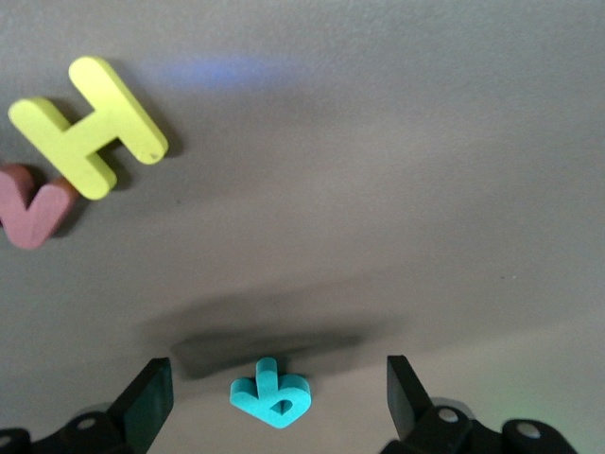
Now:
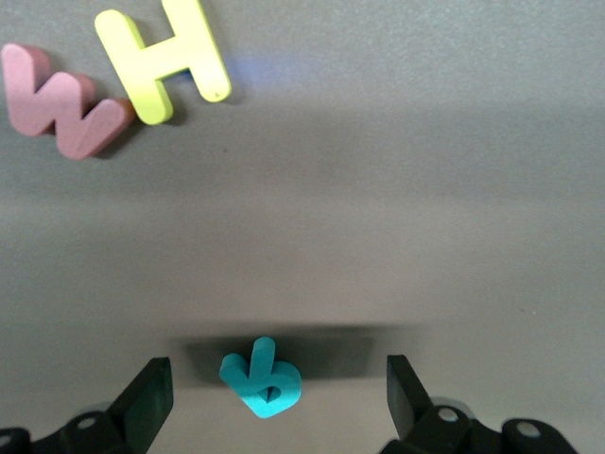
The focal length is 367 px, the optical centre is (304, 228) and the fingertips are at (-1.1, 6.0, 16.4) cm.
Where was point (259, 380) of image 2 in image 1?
[269, 397]
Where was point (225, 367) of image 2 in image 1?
[234, 393]
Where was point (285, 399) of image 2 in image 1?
[298, 408]
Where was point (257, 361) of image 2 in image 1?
[263, 382]
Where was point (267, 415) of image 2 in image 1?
[285, 425]
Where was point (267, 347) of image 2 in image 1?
[268, 367]
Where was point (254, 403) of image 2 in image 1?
[269, 417]
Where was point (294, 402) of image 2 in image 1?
[307, 408]
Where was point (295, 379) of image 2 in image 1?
[303, 389]
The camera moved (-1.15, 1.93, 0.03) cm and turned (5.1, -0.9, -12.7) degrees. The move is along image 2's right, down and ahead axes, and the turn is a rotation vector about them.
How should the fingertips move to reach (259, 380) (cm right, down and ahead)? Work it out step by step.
Same point in image 1: (269, 397)
Lens distortion: small
With the camera's turn undone = (269, 397) rotated by (-5.1, 0.9, 12.7) degrees = (232, 426)
Shift in y = 426 - 380 = 46 px
Pixels from centre = 426 - 228 = 198 px
Depth = (focal length * move down - pixels from centre * move ahead) / shift = (367 * 1.93 - 198 * 0.03) / 46 = (708.31 - 5.94) / 46 = 702.37 / 46 = 15.3 cm
Right of the camera = (x - centre x) * depth / focal length = (259 - 304) * 15.3 / 367 = -1.9 cm
Down from the camera = (y - centre y) * depth / focal length = (380 - 228) * 15.3 / 367 = 6.3 cm
From the fingertips = (right, down, depth) - fingertips = (-1.9, 6.3, 15.3) - (-1.1, 6.0, 16.4) = (-0.8, 0.3, -1.1) cm
If I closed now, would that point be between the fingertips? yes
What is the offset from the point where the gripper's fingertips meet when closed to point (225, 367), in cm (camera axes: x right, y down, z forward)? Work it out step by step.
Same point in image 1: (234, 393)
Lens distortion: small
With the camera's turn undone = (234, 393) rotated by (-5.1, 0.9, 12.7) degrees = (197, 413)
Shift in y = 413 - 367 = 46 px
Pixels from centre = 413 - 228 = 185 px
Depth = (focal length * move down - pixels from centre * move ahead) / shift = (367 * 1.93 - 185 * 0.03) / 46 = (708.31 - 5.55) / 46 = 702.76 / 46 = 15.3 cm
Right of the camera = (x - centre x) * depth / focal length = (225 - 304) * 15.3 / 367 = -3.3 cm
Down from the camera = (y - centre y) * depth / focal length = (367 - 228) * 15.3 / 367 = 5.8 cm
From the fingertips = (right, down, depth) - fingertips = (-3.3, 5.8, 15.3) - (-1.1, 6.0, 16.4) = (-2.2, -0.2, -1.1) cm
If I closed now, would that point be between the fingertips? maybe
